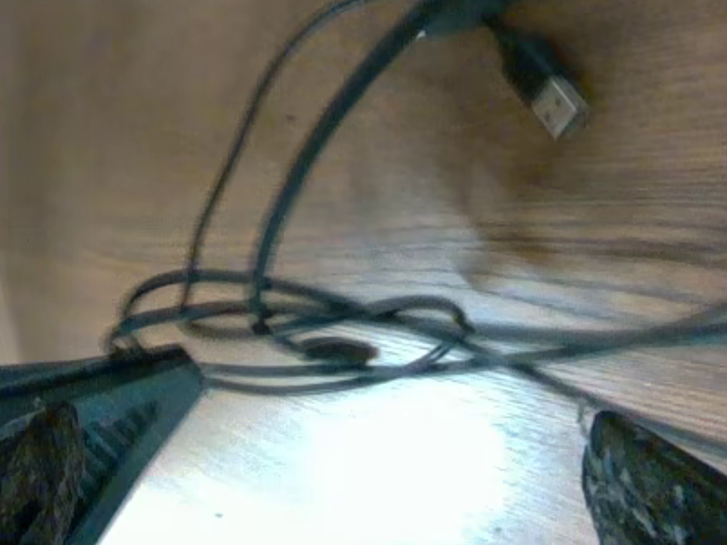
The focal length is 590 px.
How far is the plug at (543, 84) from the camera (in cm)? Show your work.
Real size ~ 4.3 cm
Edge pixels: (502, 20), (573, 131)
Apparent size = sqrt((573 - 502)**2 + (131 - 20)**2) = 132 px
Depth = focal length * real size / apparent size = 590 * 4.3 / 132 = 19.2 cm
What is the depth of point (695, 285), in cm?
16.1
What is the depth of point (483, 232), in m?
0.208
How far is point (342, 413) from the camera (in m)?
0.288
